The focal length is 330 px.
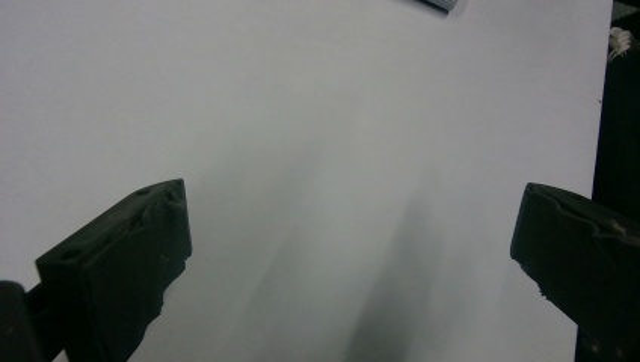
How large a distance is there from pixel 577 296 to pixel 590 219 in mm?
16

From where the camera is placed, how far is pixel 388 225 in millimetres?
147

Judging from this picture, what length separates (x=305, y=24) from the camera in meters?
0.204

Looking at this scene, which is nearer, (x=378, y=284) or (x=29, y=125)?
(x=378, y=284)

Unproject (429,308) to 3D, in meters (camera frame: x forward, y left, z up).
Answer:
(0.132, -0.044, -0.051)

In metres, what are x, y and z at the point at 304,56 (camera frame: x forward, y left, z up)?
(0.191, 0.009, 0.073)

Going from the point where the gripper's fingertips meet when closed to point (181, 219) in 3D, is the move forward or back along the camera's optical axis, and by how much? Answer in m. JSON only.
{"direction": "back", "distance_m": 0.025}

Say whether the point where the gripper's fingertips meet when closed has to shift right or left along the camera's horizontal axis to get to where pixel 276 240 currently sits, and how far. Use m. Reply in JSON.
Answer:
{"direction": "left", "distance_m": 0.028}

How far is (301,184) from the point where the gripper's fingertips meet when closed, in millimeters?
46

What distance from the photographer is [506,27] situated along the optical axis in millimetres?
215

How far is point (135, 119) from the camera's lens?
164 millimetres

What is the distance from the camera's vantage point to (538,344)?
0.128 meters

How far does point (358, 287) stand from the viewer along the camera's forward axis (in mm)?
134

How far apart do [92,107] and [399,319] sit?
0.177 m

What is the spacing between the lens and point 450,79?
0.191 m

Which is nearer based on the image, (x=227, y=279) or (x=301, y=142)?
(x=227, y=279)

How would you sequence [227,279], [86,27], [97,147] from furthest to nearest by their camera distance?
1. [86,27]
2. [97,147]
3. [227,279]

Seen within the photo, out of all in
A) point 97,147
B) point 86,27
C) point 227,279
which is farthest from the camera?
point 86,27

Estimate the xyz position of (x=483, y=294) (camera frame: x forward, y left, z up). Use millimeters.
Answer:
(136, -68, -47)

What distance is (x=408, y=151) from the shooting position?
0.166 meters

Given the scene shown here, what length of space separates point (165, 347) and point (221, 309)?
2.3 centimetres

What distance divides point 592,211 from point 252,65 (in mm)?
168

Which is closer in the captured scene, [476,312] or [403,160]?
[476,312]

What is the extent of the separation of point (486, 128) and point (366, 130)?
0.217 ft

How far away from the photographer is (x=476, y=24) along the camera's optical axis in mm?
215

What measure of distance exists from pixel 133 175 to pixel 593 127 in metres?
0.242

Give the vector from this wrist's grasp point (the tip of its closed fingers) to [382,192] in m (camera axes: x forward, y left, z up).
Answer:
(0.043, -0.020, -0.003)
